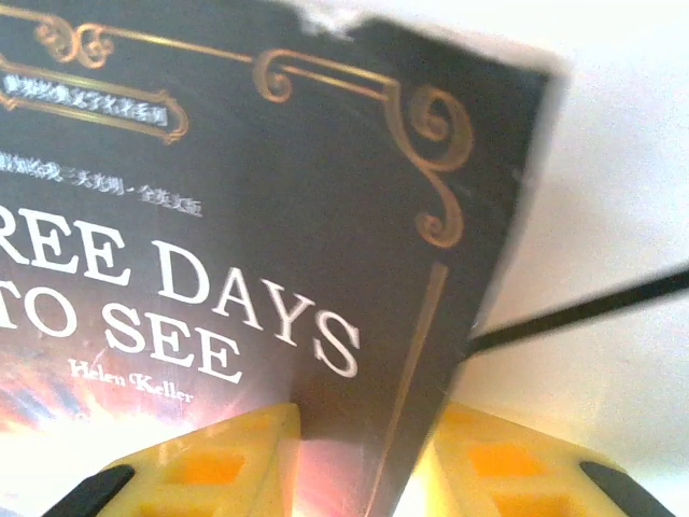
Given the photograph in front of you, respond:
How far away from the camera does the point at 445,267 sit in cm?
6.9

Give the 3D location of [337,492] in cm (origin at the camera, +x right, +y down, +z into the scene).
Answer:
(-0.2, 5.5, 10.1)

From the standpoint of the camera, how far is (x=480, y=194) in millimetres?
62

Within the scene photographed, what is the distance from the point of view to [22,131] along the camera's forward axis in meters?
0.080

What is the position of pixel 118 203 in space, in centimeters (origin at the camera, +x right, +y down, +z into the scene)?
(-4.4, -1.2, 8.3)

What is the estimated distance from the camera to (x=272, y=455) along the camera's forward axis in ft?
0.223

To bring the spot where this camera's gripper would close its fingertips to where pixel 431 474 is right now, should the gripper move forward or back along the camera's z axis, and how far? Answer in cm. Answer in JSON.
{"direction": "back", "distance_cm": 2.3}

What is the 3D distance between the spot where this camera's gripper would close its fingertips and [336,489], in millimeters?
21

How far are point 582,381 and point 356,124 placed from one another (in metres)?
0.055

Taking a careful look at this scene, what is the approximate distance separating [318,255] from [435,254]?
0.020 metres

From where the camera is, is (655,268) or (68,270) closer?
(655,268)

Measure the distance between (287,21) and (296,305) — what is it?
4.7 cm

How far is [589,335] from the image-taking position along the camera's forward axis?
0.064 metres

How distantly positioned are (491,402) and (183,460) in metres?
0.055

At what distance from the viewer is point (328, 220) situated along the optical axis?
0.072 meters

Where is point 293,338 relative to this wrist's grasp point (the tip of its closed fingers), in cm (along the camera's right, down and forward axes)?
(-1.2, -1.9, -0.8)

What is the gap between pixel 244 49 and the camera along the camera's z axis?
6.3cm

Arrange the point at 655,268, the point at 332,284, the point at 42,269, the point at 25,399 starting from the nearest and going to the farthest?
1. the point at 655,268
2. the point at 332,284
3. the point at 42,269
4. the point at 25,399

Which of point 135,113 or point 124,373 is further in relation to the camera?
point 124,373

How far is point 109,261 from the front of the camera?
9.1cm

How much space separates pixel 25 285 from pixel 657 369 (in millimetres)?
128

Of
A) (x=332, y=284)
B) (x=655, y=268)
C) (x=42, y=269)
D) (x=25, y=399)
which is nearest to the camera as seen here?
(x=655, y=268)

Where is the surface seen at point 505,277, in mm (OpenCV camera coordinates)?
(25, 2, 66)

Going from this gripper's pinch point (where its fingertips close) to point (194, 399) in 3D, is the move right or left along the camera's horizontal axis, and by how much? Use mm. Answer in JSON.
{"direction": "left", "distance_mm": 39}

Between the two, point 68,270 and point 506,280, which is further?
point 68,270

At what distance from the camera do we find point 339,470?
98mm

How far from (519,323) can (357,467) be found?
0.053 m
